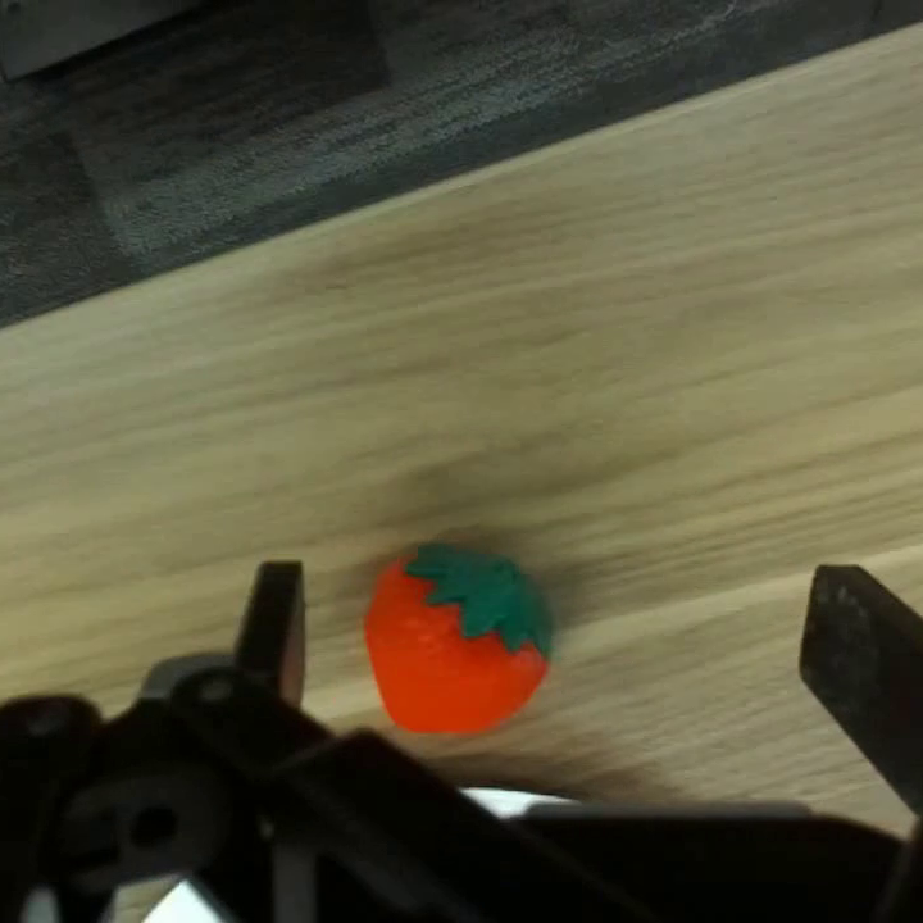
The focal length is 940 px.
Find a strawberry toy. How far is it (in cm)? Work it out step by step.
Pixel: (446, 653)
Endpoints: (364, 639), (551, 639)
Apparent span = 551 - 364 = 187 px
True span: about 4.5 cm
Depth = focal length * true span / apparent span = 940 * 4.5 / 187 = 22.6 cm
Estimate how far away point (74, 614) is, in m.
0.259
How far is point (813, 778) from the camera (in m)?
0.272
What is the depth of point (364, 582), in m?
0.254
